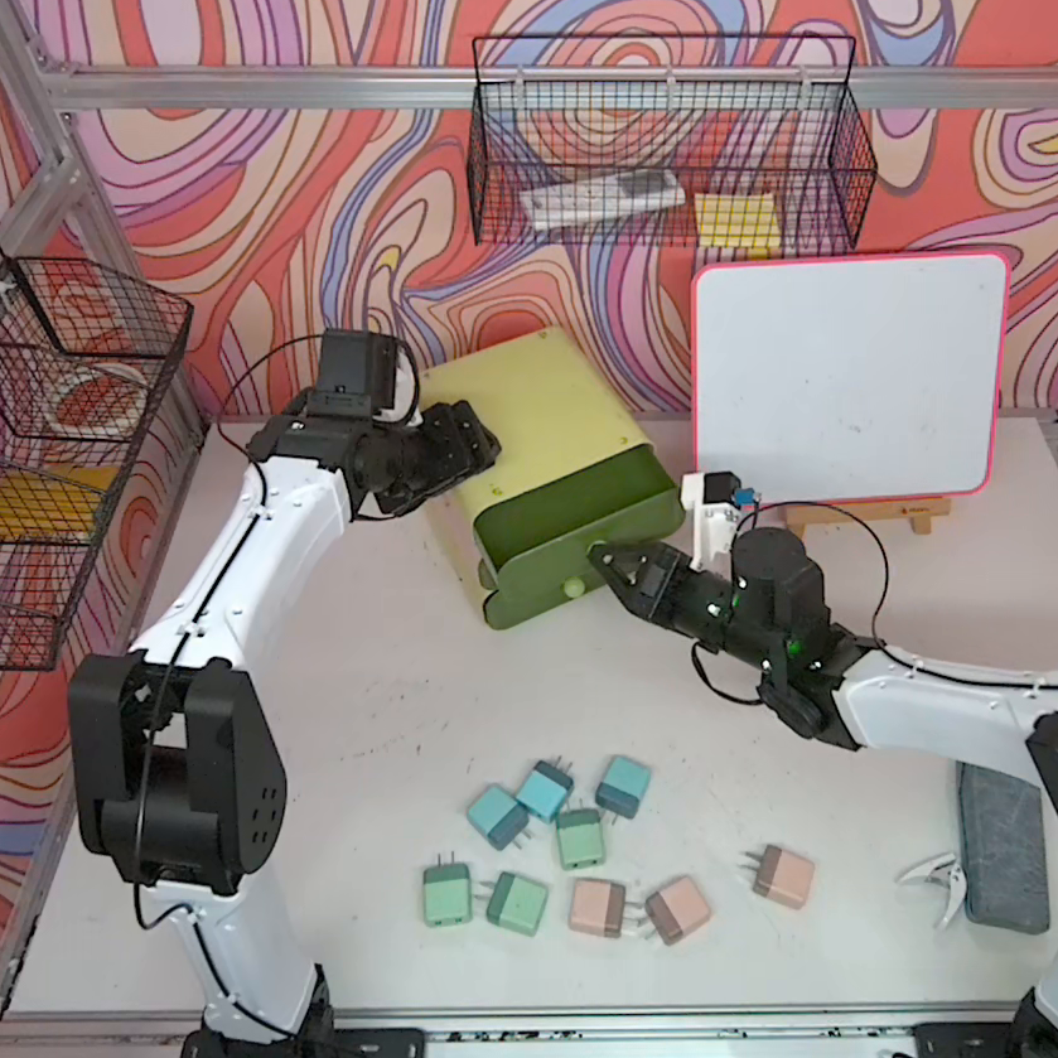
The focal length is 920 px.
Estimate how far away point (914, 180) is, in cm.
101.7
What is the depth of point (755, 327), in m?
0.997
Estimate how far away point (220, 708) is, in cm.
47.0
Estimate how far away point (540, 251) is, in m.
1.081
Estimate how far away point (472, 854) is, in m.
0.869
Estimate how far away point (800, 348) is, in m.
0.999
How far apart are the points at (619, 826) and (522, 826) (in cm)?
9.3
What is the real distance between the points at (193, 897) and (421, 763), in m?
0.407
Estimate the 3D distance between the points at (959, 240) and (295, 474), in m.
0.825
